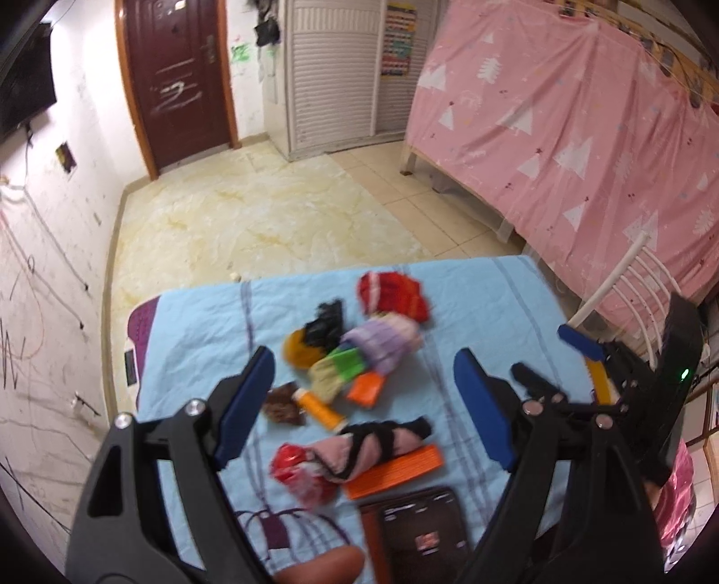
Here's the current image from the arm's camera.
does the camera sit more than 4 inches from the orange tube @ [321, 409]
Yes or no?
yes
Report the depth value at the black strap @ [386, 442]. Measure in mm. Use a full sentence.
The z-distance from the camera to the black strap @ [386, 442] is 204 millimeters.
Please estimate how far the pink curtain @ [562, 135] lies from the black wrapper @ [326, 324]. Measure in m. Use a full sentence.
The distance of the pink curtain @ [562, 135] from the black wrapper @ [326, 324] is about 1.421 meters.
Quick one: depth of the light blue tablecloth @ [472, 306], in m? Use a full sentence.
Measured from the camera, the light blue tablecloth @ [472, 306] is 0.346 meters away.
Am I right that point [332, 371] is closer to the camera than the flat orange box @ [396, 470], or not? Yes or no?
no
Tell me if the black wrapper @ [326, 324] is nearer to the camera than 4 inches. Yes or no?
no
